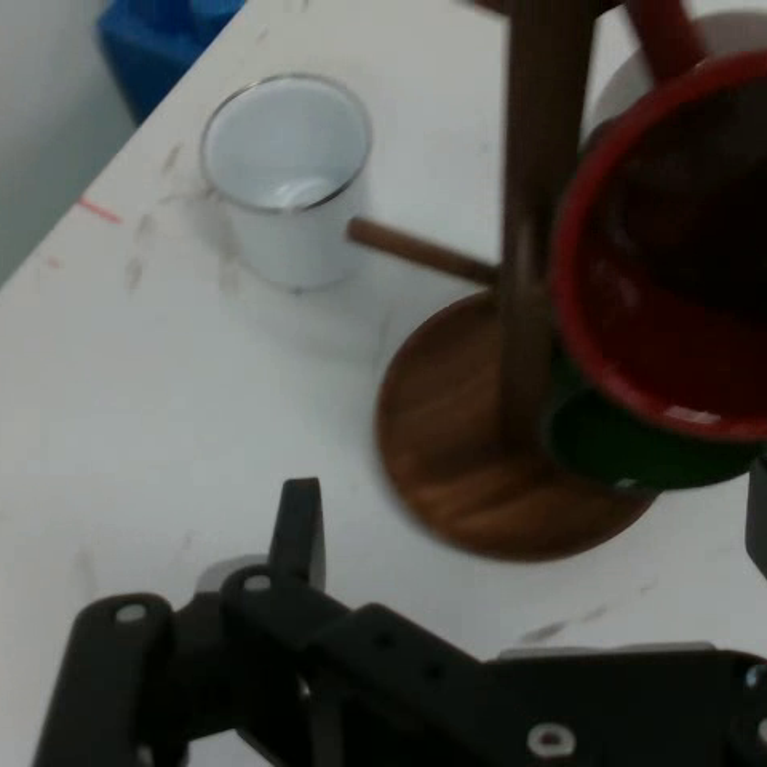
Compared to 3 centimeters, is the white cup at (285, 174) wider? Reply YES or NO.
YES
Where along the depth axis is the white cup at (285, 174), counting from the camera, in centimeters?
52.3 centimeters
